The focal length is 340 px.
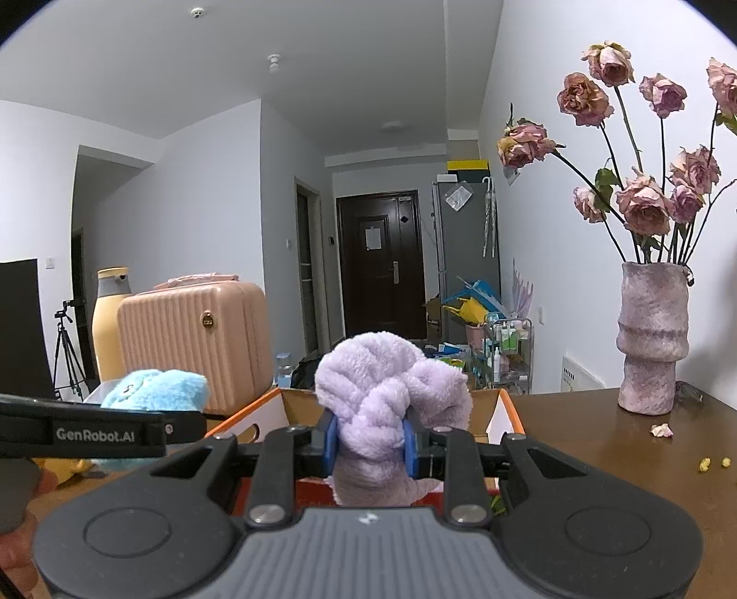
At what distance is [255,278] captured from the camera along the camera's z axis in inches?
109.99

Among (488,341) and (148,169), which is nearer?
(488,341)

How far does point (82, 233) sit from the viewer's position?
3057mm

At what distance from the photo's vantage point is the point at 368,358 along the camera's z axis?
14.0cm

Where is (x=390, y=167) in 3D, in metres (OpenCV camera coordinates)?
(0.302, -2.358, 4.482)

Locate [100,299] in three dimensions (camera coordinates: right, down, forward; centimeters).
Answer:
(-61.4, -7.7, 60.3)

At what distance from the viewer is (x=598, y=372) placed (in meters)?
1.02

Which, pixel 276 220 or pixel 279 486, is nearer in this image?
pixel 279 486

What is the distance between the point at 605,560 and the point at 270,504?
0.06 meters

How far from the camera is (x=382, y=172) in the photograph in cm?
452.6

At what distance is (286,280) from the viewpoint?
3.26 metres

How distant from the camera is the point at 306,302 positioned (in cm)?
387.6

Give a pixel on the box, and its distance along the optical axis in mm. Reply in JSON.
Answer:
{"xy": [507, 410], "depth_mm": 373}

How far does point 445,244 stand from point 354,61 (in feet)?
5.86

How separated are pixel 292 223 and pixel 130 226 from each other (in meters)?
1.86

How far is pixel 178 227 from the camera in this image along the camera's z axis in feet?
9.26

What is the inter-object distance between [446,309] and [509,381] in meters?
0.97

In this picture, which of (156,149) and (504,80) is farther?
(156,149)
